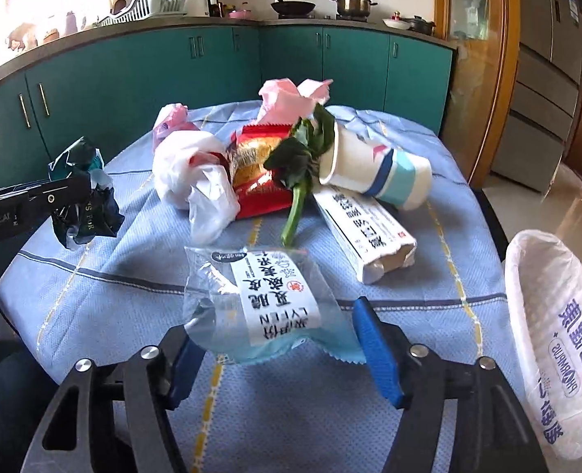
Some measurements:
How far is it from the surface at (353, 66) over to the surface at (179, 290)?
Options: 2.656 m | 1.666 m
1.666 m
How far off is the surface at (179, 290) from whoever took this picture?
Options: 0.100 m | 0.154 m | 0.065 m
0.154 m
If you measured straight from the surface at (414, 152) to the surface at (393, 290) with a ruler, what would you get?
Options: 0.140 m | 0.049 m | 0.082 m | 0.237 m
0.237 m
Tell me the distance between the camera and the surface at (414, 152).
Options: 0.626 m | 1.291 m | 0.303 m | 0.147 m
0.303 m
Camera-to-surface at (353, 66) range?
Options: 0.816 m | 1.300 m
1.300 m
